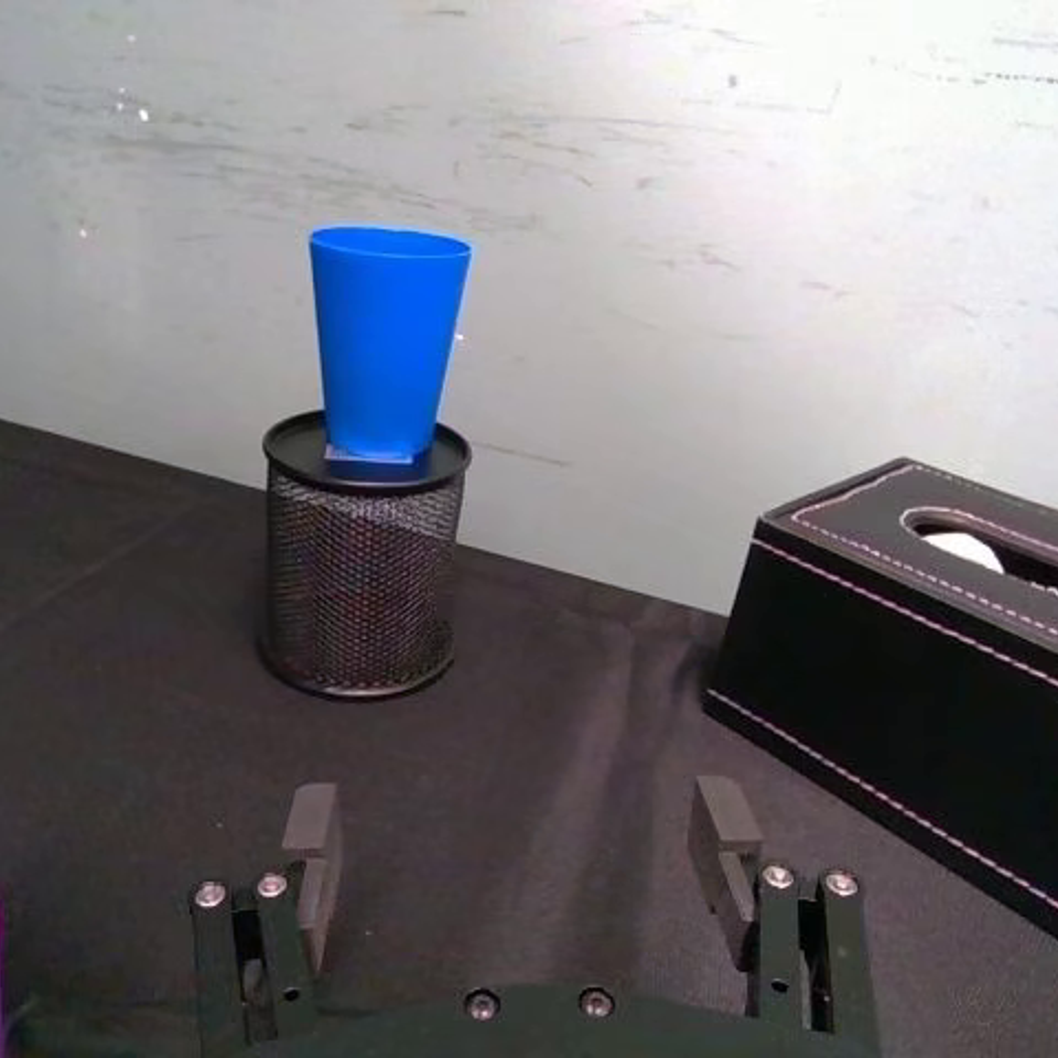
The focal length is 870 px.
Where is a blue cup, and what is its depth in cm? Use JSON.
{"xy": [389, 287], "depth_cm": 31.0}
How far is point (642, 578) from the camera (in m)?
0.74
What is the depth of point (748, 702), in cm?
35.8
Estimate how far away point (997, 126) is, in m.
0.52
